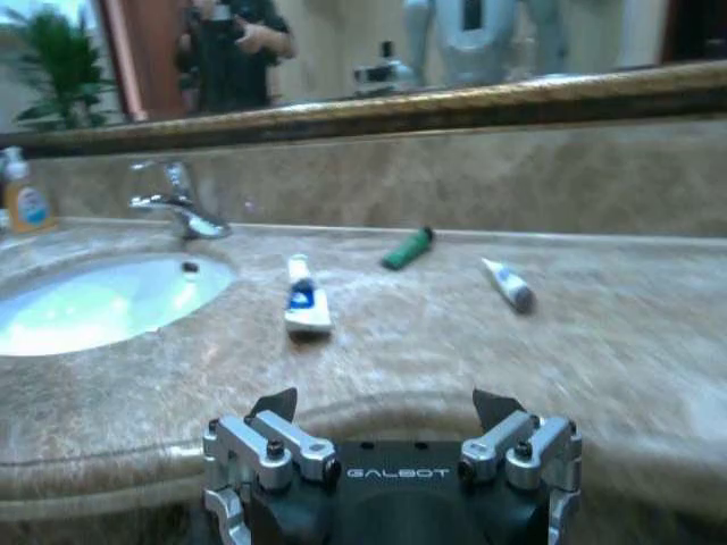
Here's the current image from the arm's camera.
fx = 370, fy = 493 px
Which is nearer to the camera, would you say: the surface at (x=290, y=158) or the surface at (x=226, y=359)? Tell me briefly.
Going with the surface at (x=226, y=359).
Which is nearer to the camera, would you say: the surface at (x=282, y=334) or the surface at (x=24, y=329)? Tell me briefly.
Going with the surface at (x=282, y=334).
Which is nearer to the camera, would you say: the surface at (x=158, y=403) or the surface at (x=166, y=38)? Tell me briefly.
Going with the surface at (x=158, y=403).
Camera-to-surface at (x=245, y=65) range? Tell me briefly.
That's 169.4 centimetres.
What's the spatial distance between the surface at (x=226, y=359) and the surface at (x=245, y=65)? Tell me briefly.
approx 159.2 centimetres
